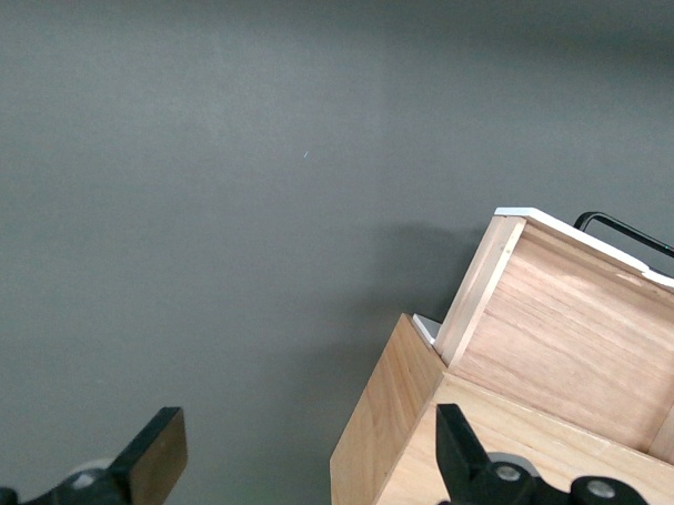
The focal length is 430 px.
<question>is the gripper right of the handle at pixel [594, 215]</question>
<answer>No</answer>
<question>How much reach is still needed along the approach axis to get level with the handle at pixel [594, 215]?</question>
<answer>30.1 cm</answer>
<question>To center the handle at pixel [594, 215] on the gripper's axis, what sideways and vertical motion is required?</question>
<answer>28.1 cm right, 9.5 cm up</answer>
